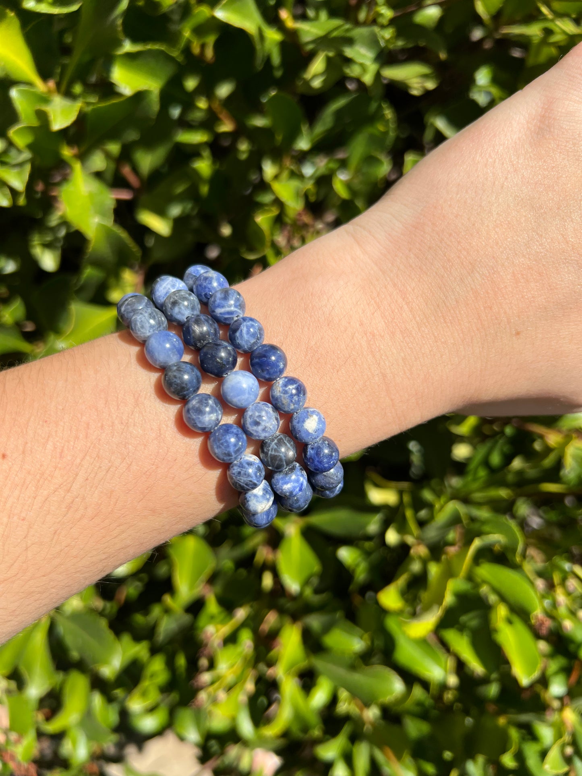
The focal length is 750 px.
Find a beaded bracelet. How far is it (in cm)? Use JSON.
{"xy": [236, 392], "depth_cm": 17.0}
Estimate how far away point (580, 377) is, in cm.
19.4
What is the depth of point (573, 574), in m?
0.235
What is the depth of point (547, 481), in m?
0.232
